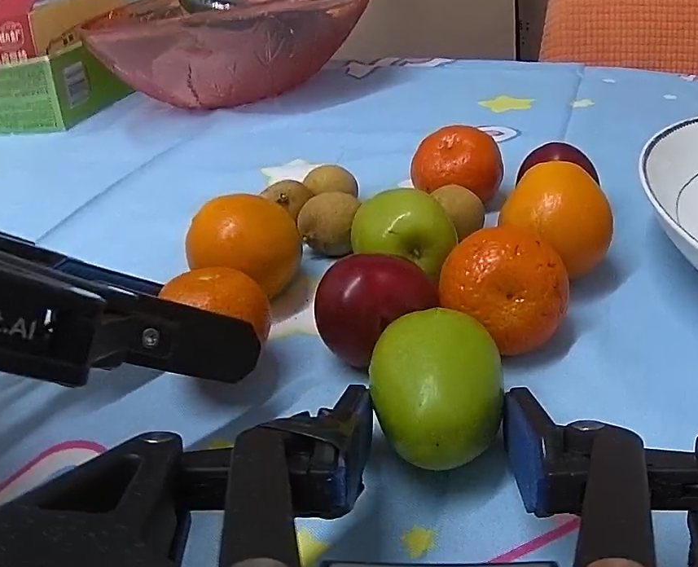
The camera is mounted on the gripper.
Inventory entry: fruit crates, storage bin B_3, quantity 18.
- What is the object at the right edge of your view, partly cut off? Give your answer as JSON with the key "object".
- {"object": "white bowl with a dark rim"}
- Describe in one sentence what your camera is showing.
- Black gripper jaws are around a green fruit on a blue patterned tablecloth, with oranges, dark red fruits and small brown fruits behind it, and bowls and boxes near the edges.
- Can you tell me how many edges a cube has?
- 12 edges
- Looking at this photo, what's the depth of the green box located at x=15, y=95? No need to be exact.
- 0.49 metres.
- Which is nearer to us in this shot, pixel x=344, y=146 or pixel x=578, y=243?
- Pixel x=578, y=243 is in front.
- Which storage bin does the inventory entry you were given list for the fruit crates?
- Bin B_3
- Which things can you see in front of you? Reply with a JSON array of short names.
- ["green fruits", "oranges", "dark red fruits", "small brown fruits", "pink translucent bowl", "white bowl with a dark rim", "boxes", "blue patterned tablecloth", "black gripper"]
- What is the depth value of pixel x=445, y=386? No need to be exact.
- Around 0.13 metres.
